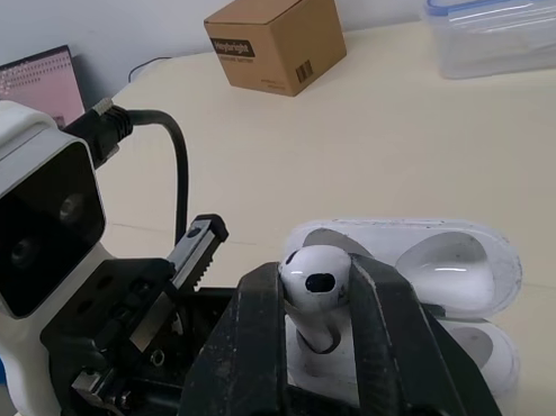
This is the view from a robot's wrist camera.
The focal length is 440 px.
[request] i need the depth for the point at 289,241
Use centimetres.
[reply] Looks like 10.9 cm.
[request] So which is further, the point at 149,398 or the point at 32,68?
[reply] It would be the point at 32,68.
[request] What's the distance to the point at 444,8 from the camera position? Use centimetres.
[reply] I'd estimate 40.6 cm.
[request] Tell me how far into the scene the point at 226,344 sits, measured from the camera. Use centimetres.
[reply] The point at 226,344 sits about 6.8 cm away.
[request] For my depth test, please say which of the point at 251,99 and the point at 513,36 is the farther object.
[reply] The point at 251,99 lies farther out.
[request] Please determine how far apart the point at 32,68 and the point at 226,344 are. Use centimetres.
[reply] Roughly 109.5 cm in a straight line.
